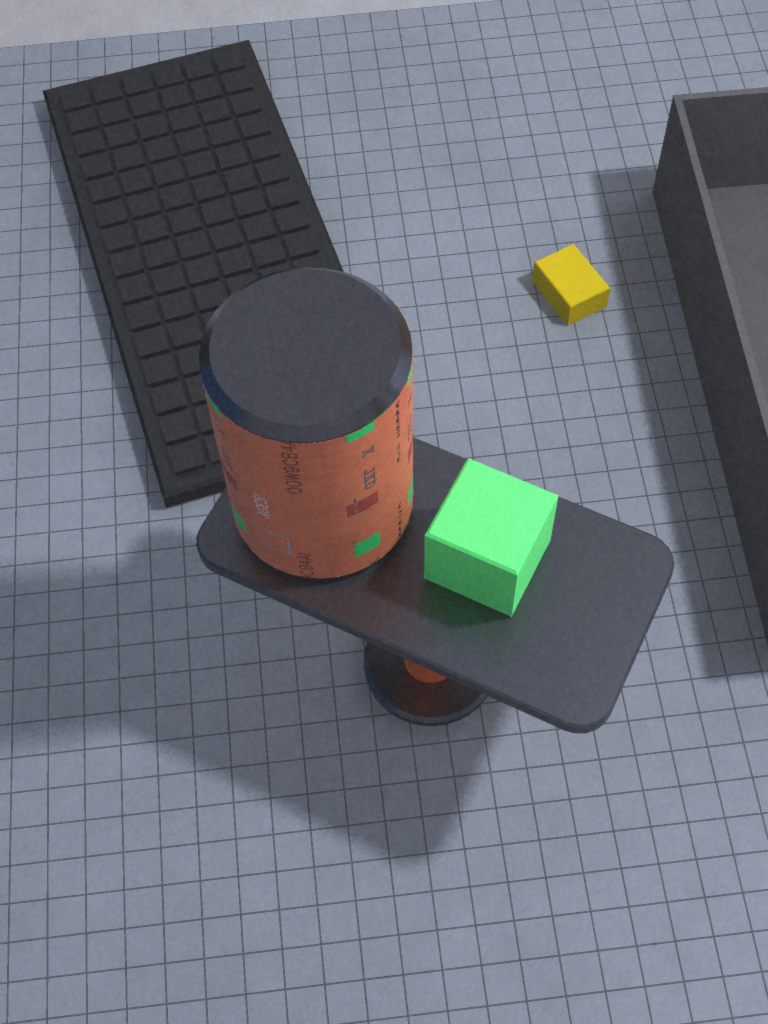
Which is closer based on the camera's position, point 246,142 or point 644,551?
point 644,551

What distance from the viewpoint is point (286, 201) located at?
30.99 inches

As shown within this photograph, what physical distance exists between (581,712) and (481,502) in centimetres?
8.8

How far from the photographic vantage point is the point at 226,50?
847 millimetres

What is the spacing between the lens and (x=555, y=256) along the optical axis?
763mm

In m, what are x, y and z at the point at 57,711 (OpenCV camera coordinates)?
(-0.154, 0.094, 0.657)

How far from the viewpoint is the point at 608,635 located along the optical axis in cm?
54.1

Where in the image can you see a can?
[313, 418]

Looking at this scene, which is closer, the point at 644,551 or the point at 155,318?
the point at 644,551

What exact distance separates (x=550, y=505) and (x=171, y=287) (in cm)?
31.6

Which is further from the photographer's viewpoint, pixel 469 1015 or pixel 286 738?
pixel 286 738

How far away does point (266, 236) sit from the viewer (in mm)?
775

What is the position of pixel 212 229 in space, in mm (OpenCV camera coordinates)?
(-96, -158, 778)

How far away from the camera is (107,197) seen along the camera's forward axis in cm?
79.1

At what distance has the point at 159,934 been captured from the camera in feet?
1.985

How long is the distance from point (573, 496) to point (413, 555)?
0.173 metres

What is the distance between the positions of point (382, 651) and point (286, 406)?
0.222 m

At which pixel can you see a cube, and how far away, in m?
[489,536], 0.521 m

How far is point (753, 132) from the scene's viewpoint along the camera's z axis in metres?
0.767
